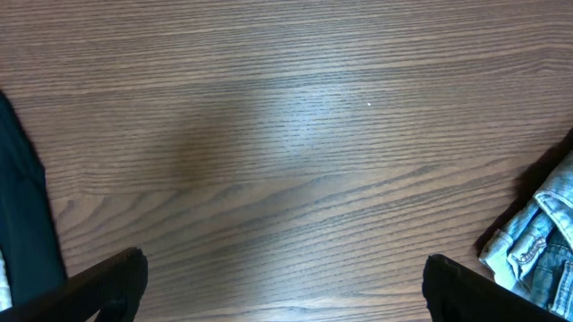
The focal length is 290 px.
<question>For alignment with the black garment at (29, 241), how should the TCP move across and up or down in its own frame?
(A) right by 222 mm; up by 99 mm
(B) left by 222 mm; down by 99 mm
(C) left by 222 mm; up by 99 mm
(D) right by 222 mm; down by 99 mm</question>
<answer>B</answer>
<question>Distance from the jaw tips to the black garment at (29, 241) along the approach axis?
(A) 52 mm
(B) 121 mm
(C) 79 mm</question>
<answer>B</answer>
